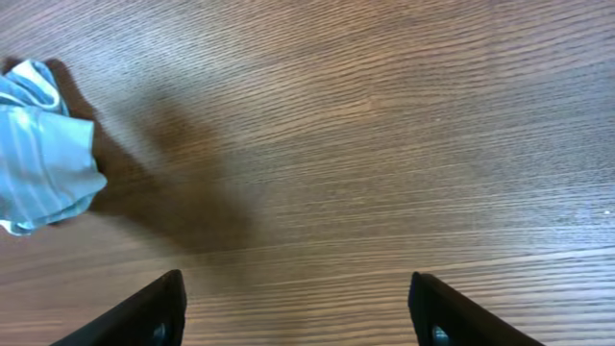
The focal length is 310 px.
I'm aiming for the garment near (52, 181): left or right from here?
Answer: left
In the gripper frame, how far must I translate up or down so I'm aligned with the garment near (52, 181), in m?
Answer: 0.036 m down
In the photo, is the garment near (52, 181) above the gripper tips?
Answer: yes
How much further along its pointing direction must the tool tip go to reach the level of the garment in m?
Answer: 0.144 m
